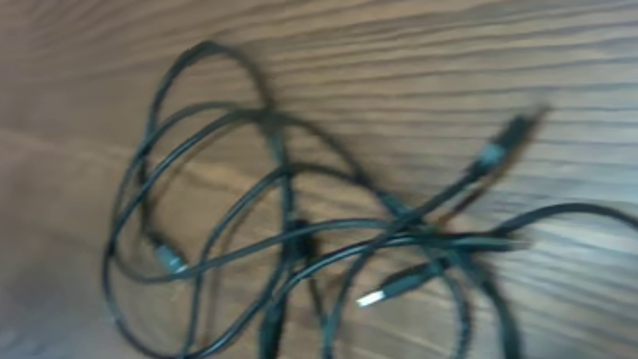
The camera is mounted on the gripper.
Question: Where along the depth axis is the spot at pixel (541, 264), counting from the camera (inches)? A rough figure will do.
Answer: 10

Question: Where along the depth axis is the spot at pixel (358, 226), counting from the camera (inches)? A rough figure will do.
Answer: 12

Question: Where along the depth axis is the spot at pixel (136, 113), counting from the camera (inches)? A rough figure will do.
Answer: 17

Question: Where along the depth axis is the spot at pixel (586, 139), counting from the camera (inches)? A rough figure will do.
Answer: 10

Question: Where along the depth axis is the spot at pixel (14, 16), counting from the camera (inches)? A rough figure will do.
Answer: 20

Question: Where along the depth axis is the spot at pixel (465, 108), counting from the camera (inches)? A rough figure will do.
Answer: 11

